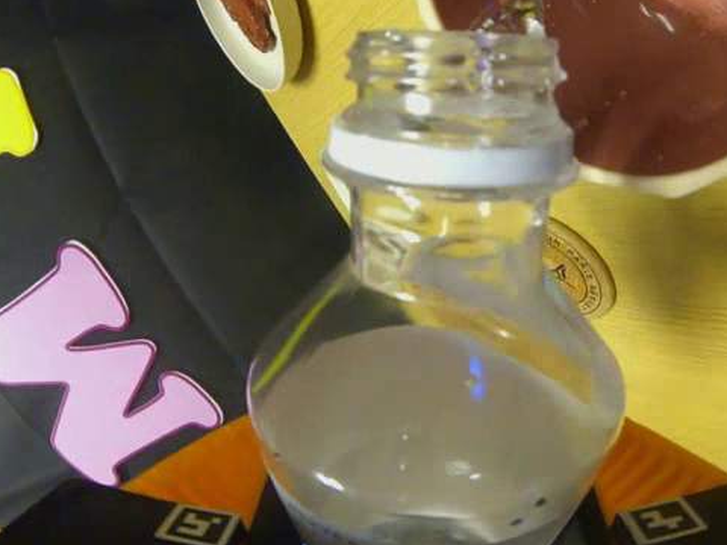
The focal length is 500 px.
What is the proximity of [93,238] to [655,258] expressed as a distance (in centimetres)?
68.7

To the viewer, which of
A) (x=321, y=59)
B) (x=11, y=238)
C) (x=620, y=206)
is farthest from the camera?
(x=11, y=238)

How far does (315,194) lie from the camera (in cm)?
73.3

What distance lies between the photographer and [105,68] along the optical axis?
25.25 inches

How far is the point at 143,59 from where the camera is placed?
0.658 m

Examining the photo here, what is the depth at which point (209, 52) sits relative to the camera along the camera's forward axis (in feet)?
2.251

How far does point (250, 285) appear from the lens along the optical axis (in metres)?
0.708

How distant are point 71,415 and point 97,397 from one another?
0.210 feet

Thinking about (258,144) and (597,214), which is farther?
(258,144)

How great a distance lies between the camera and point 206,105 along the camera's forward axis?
0.688 m

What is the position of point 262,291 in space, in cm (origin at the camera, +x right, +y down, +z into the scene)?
(-14.6, 3.4, 71.3)

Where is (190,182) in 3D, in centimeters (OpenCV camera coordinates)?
(-25.6, -14.1, 68.5)

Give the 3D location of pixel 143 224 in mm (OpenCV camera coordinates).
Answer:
(-320, -67, 667)

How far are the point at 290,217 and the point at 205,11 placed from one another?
1.172ft

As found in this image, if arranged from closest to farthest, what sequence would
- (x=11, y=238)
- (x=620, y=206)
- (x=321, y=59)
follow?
(x=620, y=206) < (x=321, y=59) < (x=11, y=238)

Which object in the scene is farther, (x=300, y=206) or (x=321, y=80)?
(x=300, y=206)

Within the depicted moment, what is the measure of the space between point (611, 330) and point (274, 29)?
413 mm

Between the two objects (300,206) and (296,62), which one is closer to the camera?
(296,62)

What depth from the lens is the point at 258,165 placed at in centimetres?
71.1

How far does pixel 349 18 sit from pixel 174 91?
1.490ft

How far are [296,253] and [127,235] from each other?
25.2 cm

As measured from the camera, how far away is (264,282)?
71.3 cm

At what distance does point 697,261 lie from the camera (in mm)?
226
